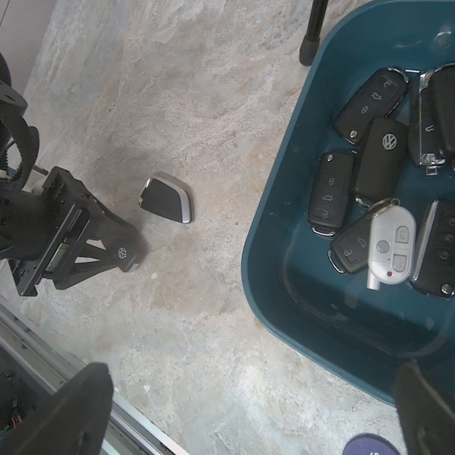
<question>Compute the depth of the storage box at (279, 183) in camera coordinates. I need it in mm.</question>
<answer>241 mm</answer>
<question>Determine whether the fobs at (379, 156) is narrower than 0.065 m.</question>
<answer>yes</answer>
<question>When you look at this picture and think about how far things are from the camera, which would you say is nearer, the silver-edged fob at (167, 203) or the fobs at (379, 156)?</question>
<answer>the fobs</answer>
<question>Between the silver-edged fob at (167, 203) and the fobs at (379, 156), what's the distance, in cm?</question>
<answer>22.9 cm</answer>
